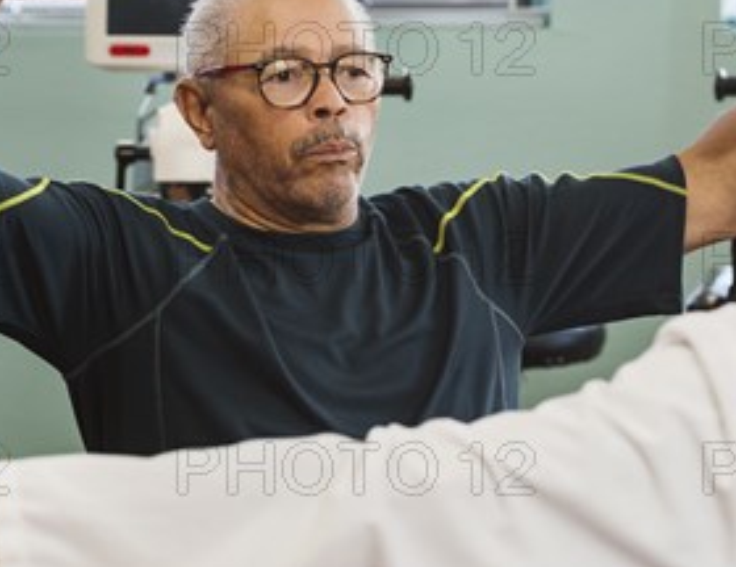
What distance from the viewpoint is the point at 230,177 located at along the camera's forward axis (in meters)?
2.32

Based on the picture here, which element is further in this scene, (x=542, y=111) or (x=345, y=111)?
(x=542, y=111)

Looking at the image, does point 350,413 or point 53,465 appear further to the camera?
point 350,413

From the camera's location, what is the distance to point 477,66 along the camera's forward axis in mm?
4283

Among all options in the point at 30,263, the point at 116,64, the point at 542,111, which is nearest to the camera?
the point at 30,263

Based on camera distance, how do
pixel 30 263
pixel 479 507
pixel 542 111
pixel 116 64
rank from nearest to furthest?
pixel 479 507
pixel 30 263
pixel 116 64
pixel 542 111

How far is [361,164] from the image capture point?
90.0 inches

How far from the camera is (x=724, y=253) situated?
14.2 feet

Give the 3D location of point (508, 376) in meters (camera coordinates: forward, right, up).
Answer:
(2.26, 0.15, -0.10)

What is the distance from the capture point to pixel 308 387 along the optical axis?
2.13 m

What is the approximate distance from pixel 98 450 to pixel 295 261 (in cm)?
27

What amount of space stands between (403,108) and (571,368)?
636 millimetres

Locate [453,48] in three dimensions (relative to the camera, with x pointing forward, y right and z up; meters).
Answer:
(4.30, 0.17, 0.47)

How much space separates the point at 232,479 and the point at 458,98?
2995 millimetres

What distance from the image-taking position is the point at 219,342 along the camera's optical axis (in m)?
2.14

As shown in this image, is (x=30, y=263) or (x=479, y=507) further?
(x=30, y=263)

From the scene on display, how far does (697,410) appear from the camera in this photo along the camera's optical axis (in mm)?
1308

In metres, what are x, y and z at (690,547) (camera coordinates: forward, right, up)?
(1.30, 0.19, -0.16)

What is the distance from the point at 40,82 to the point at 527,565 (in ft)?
9.91

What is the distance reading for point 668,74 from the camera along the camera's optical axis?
4.28 metres

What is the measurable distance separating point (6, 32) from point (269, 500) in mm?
2982

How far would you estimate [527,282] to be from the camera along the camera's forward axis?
227cm

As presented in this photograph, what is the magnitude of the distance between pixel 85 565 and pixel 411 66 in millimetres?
3031
